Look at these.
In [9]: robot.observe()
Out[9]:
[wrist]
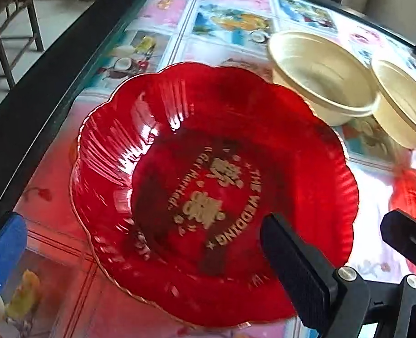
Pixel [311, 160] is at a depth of 23.0 centimeters.
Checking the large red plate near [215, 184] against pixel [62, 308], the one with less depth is pixel [62, 308].
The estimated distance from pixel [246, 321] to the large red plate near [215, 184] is 11.3 centimeters.
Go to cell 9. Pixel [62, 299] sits 14.6 centimeters from the camera.
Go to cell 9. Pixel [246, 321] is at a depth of 13.0 centimeters.
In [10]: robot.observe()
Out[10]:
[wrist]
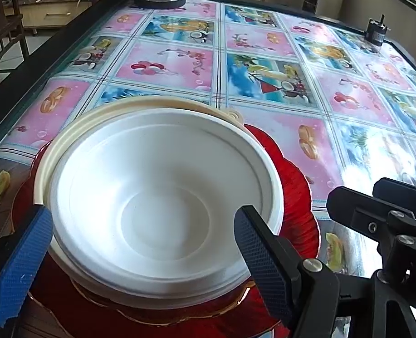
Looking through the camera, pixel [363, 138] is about 32.7 centimeters away.
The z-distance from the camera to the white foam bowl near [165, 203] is 19.4 centimeters.
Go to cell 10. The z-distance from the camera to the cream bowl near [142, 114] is 18.6 centimeters.
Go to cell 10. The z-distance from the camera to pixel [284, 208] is 19.1 centimeters.
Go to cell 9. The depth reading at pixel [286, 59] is 31.6 centimeters.
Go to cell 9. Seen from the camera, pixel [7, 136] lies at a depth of 19.6 centimeters.
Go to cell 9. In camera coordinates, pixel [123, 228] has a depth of 17.3 centimeters.
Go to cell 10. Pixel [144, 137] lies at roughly 19.0 centimeters from the camera.
